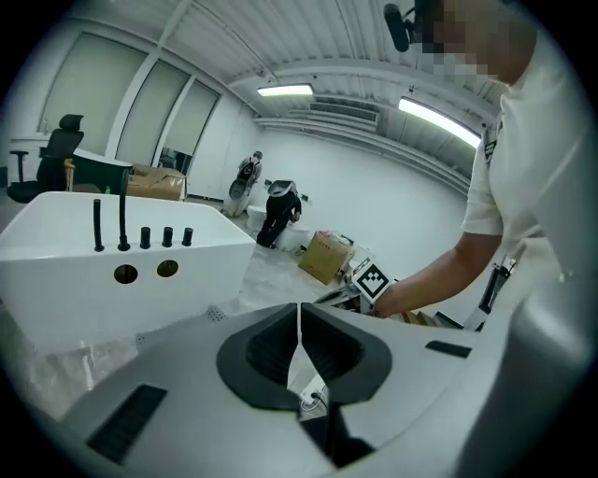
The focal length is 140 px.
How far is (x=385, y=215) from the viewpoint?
7.552ft

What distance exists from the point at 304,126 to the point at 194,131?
7.869ft

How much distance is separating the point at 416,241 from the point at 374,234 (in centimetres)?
77.9

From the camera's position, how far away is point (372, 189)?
7.763 ft

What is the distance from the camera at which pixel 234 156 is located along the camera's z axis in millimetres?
3255

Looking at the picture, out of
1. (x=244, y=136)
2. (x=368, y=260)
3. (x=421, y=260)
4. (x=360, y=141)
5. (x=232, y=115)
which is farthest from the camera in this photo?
(x=244, y=136)

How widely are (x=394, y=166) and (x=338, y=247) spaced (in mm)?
1890

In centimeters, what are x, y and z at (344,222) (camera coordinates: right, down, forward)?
(88.1, -28.2, 264.3)

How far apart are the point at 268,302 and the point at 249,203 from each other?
3.060m

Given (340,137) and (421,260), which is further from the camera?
(340,137)

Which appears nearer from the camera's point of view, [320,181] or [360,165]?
[360,165]

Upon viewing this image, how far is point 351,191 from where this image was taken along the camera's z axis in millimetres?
2536

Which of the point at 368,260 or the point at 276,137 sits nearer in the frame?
the point at 368,260

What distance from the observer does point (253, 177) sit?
278.9 centimetres

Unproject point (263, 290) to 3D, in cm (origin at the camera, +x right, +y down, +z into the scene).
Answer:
(-35.5, 55.2, 137.5)

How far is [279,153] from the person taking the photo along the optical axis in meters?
3.191

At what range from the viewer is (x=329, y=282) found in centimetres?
206.0

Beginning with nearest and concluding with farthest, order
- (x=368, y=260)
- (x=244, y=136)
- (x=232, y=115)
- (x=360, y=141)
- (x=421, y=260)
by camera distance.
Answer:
1. (x=368, y=260)
2. (x=421, y=260)
3. (x=360, y=141)
4. (x=232, y=115)
5. (x=244, y=136)

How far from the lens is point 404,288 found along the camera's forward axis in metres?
0.260

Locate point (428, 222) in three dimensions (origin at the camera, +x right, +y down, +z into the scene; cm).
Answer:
(228.4, -25.7, 196.6)

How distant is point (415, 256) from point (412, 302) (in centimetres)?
260.1

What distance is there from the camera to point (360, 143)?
2314 mm

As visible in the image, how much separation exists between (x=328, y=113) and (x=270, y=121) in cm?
166.6
